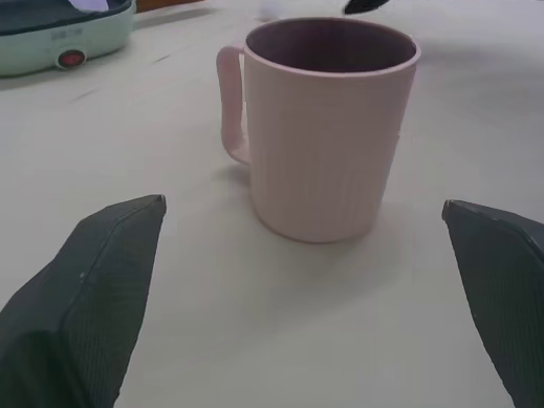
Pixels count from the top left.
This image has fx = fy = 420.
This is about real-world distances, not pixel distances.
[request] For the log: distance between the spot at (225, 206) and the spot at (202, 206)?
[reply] 1.3 centimetres
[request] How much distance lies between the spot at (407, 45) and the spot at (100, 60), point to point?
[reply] 32.5 centimetres
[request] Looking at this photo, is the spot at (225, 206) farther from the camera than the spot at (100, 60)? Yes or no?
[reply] no
